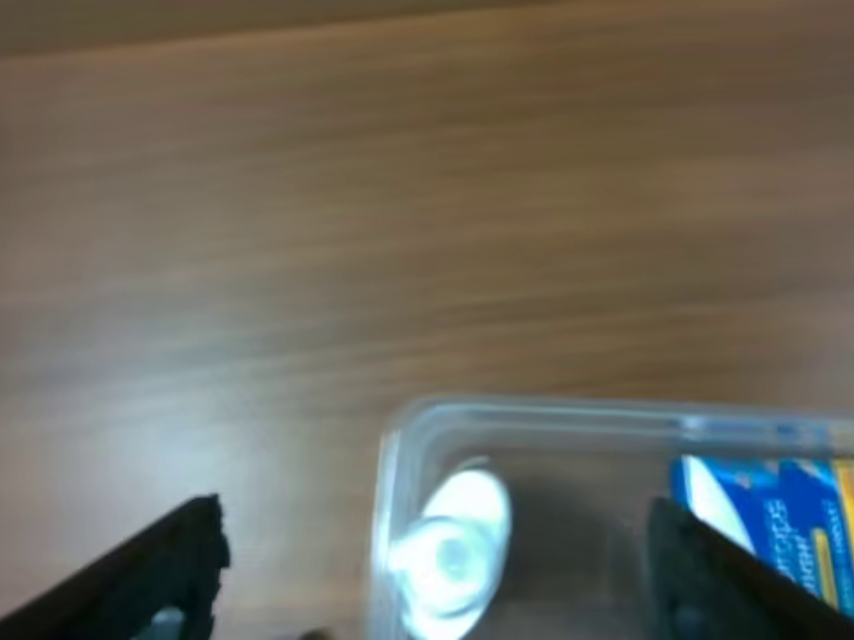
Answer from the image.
In a straight line, how far is the container at pixel (580,456) from the fingertips?
(A) 42.1 centimeters (B) 23.0 centimeters
B
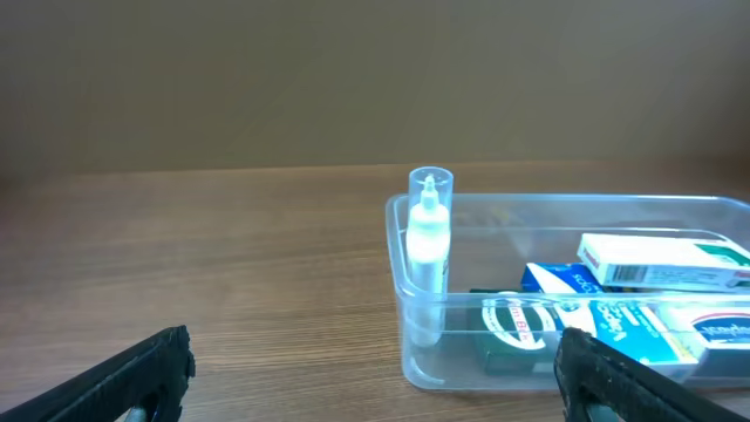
In a straight line, how far is the container at pixel (513,230) from the fingertips?
(A) 38.6 centimeters (B) 26.7 centimeters (C) 80.1 centimeters (D) 55.6 centimeters
B
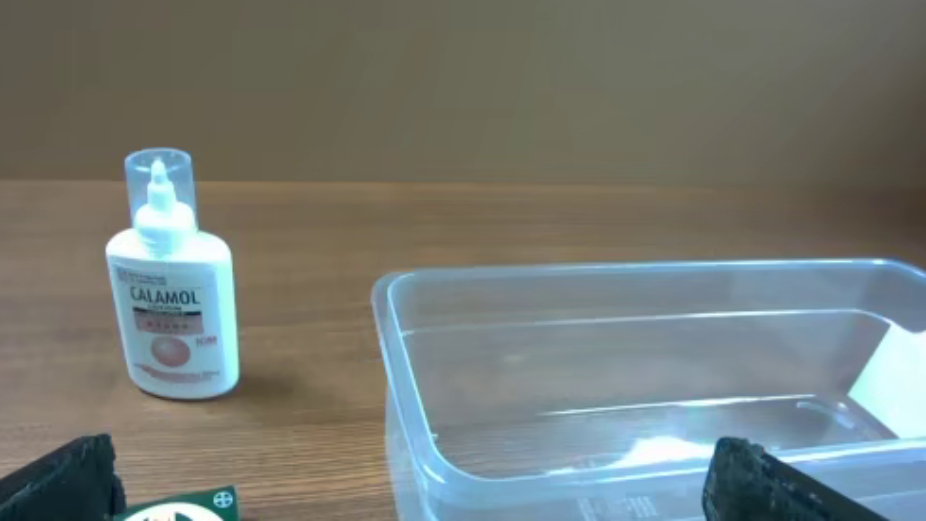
In a straight line, how far is the container at pixel (579,372) from the fingertips?
(A) 18.6 centimeters (B) 39.7 centimeters (C) 27.2 centimeters
C
